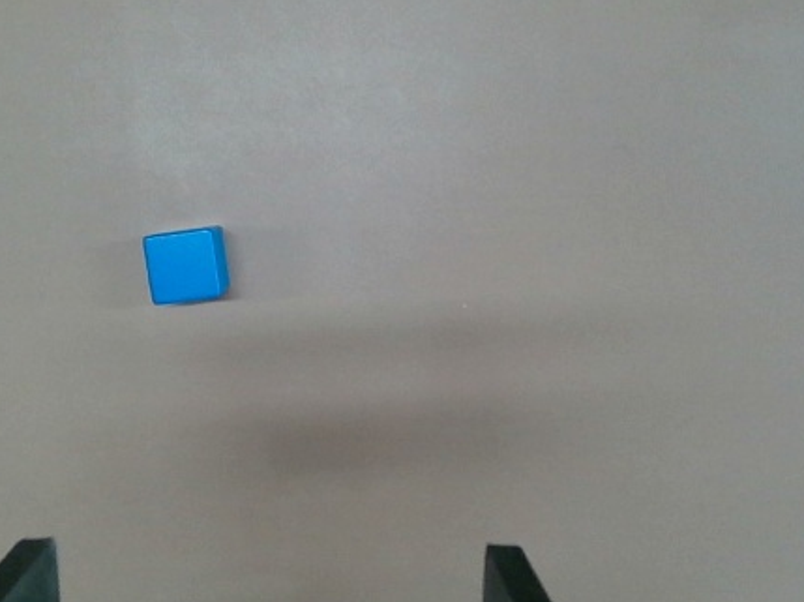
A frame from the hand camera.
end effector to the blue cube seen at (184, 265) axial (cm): 35.9
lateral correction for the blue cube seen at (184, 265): left
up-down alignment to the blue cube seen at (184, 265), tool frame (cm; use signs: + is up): 4.0
